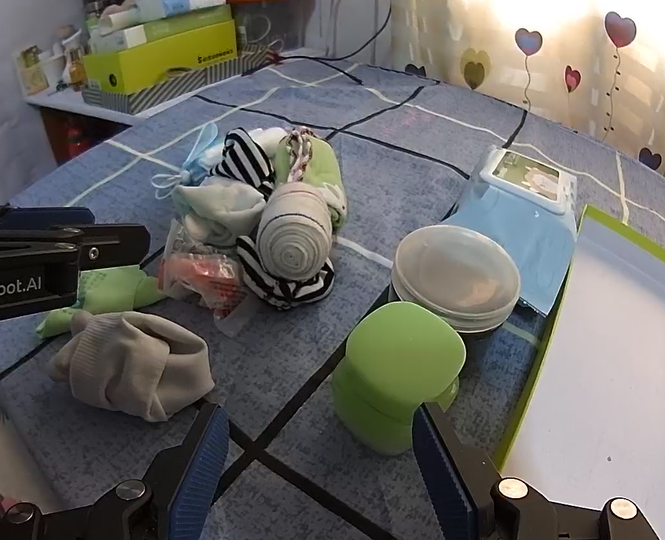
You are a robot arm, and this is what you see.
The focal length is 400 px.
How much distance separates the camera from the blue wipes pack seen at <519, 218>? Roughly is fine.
0.23m

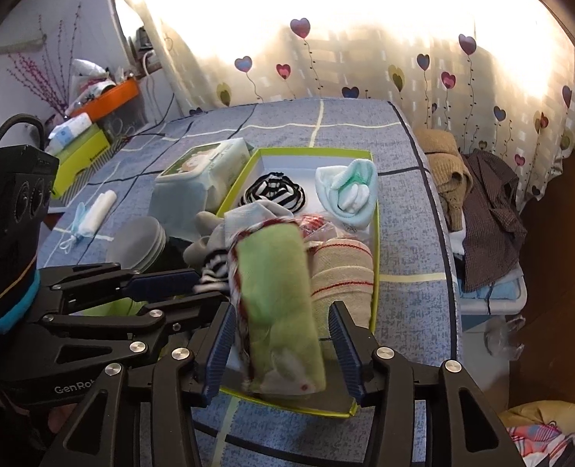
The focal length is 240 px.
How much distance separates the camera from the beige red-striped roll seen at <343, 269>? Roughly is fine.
0.15m

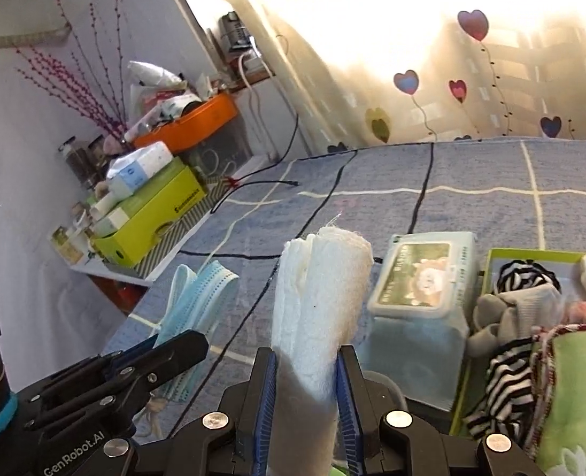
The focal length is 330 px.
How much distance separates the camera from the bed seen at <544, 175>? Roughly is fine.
0.37m

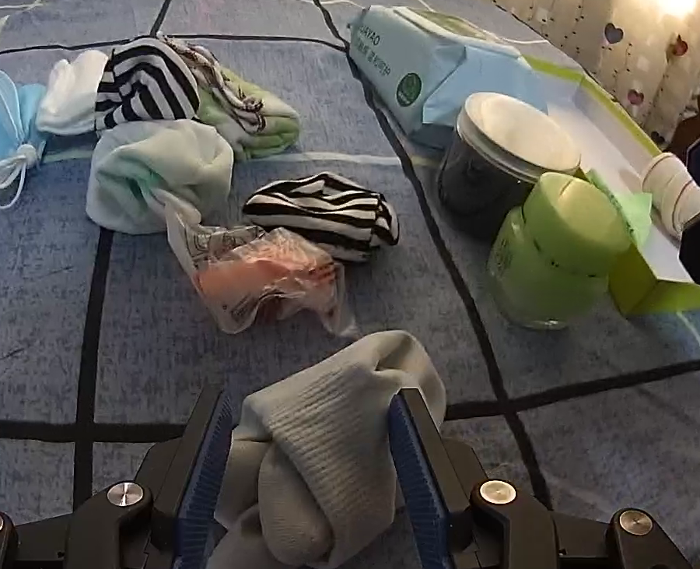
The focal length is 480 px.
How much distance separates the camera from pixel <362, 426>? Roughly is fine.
0.12m

